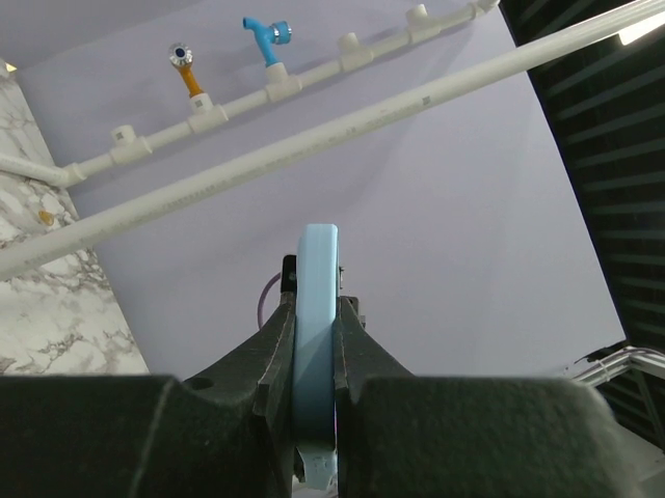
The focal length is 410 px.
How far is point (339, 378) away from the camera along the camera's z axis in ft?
0.252

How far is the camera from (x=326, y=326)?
12.3cm

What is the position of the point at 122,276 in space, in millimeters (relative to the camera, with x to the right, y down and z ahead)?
(-418, 43, 790)

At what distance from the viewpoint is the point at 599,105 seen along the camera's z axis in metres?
2.196

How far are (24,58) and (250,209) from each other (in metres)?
0.498

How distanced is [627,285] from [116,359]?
293.4 cm

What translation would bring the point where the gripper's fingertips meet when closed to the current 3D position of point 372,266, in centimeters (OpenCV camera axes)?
(8.1, 0.5, 67.6)

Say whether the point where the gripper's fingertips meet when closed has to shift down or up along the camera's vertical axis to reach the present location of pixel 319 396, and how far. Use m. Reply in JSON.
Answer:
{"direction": "down", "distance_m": 0.020}

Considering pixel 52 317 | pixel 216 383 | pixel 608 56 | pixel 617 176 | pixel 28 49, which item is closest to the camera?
pixel 216 383

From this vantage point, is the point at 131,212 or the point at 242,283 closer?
the point at 131,212

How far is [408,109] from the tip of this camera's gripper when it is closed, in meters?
0.311

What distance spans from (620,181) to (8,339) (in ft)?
8.961

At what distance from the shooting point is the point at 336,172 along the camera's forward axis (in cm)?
81.4

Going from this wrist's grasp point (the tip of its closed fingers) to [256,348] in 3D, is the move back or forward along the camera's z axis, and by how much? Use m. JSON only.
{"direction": "back", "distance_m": 0.054}

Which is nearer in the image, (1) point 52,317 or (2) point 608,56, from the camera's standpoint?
(1) point 52,317

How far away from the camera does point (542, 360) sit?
2.811ft

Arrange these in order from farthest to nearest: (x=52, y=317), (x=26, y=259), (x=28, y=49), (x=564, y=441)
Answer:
(x=28, y=49), (x=52, y=317), (x=26, y=259), (x=564, y=441)

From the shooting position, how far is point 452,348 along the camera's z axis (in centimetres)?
84.2

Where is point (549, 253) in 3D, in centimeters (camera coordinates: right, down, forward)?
(44.7, -0.1, 84.8)

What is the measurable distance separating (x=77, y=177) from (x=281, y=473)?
788 mm

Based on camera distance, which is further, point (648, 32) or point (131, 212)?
point (648, 32)

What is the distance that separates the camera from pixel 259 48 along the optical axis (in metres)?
0.739

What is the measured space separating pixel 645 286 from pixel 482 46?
2.346 m

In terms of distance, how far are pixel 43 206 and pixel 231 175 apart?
1.503ft

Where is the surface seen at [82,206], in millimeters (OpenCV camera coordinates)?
(-490, -92, 781)

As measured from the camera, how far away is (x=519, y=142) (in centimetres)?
83.6

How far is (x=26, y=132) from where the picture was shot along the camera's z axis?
0.695m
